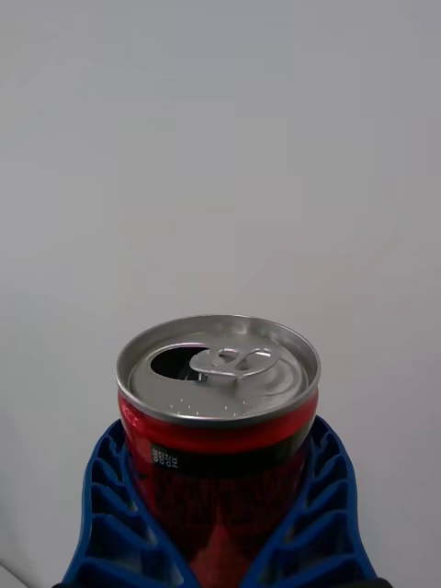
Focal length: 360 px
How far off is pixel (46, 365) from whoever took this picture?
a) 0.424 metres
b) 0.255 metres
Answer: a
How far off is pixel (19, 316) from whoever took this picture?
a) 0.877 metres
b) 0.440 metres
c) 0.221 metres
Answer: b
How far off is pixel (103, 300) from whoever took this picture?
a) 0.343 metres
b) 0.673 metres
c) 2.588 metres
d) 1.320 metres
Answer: a
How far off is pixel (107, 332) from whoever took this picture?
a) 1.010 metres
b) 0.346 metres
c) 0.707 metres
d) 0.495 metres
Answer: b
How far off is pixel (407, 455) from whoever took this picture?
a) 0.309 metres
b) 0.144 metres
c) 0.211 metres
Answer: c
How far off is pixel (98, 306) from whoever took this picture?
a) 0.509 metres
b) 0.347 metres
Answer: b
